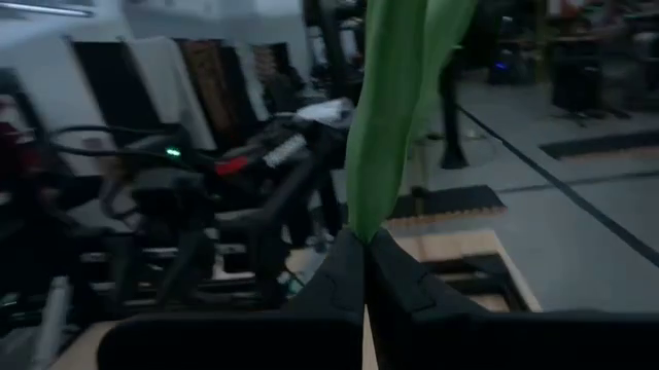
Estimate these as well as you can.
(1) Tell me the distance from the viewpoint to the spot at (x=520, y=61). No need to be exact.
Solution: The z-distance from the camera to the spot at (x=520, y=61) is 192in.
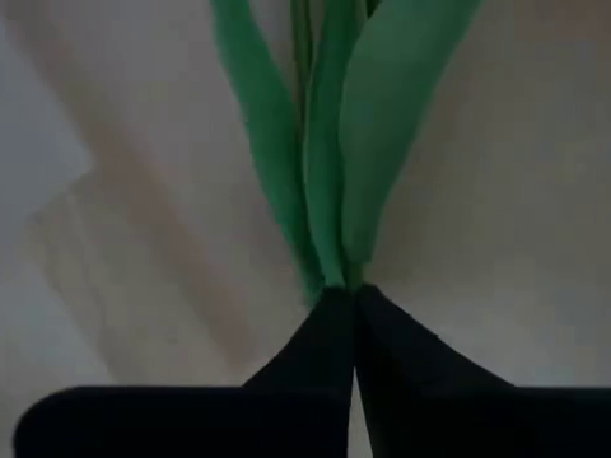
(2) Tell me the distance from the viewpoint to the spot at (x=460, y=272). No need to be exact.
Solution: The z-distance from the camera to the spot at (x=460, y=272) is 4in.
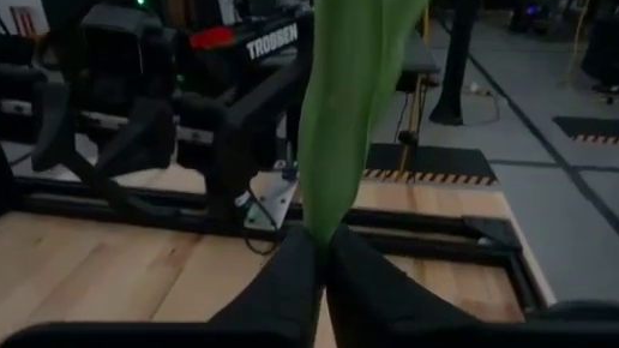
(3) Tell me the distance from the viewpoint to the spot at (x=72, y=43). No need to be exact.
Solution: The z-distance from the camera to the spot at (x=72, y=43) is 12in.
